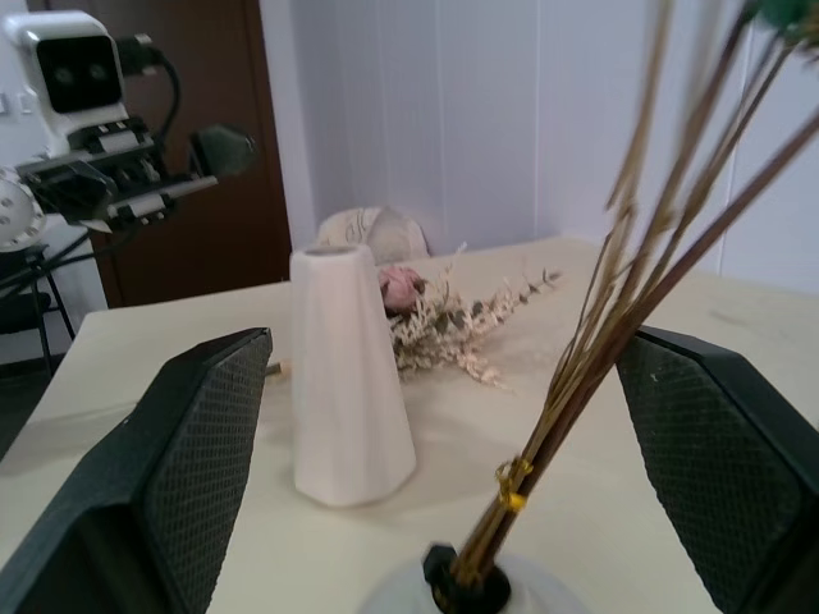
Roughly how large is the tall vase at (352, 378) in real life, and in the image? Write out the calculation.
True size ~ 15.0 cm
Edge pixels: (350, 247), (355, 504)
Apparent size = sqrt((355 - 350)**2 + (504 - 247)**2) = 257 px
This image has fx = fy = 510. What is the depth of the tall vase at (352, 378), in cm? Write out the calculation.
Depth = focal length * true size / apparent size = 510 * 15.0 / 257 = 29.8 cm
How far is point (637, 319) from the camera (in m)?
0.09
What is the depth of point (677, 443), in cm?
7.8
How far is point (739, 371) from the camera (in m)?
0.07
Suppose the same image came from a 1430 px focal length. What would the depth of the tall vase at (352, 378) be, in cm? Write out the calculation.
Depth = focal length * true size / apparent size = 1430 * 15.0 / 257 = 83.5 cm
